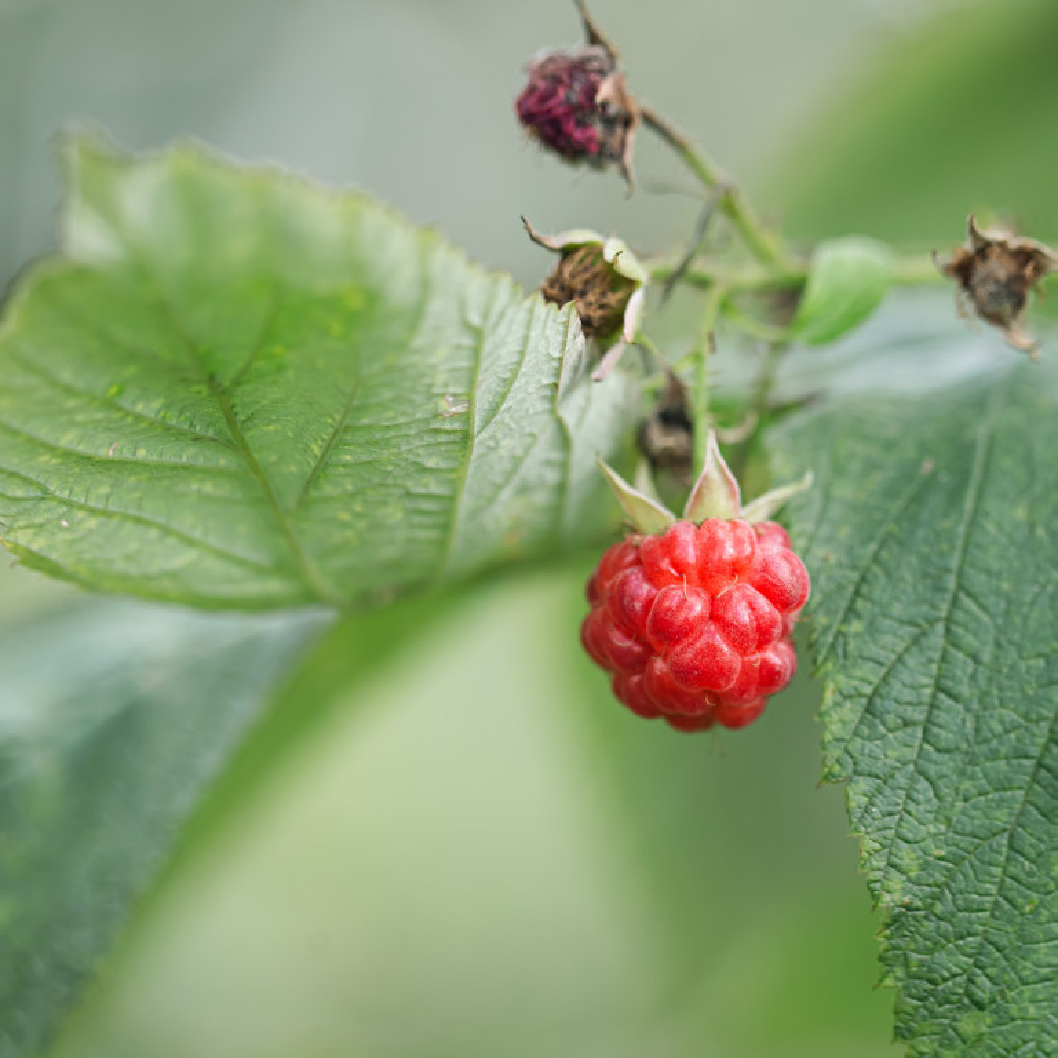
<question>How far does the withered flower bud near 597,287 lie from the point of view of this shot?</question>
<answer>~13.4 centimetres</answer>
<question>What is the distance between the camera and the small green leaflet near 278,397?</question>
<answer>~12.4 centimetres</answer>
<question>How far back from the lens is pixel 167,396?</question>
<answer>~12.2 centimetres</answer>
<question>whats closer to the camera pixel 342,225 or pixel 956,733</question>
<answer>Pixel 342,225</answer>
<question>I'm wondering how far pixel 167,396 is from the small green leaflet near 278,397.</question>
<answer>~0.7 centimetres</answer>
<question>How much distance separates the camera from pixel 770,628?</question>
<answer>~13.3 centimetres</answer>
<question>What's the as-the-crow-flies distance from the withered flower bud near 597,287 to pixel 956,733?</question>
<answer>~4.4 centimetres</answer>
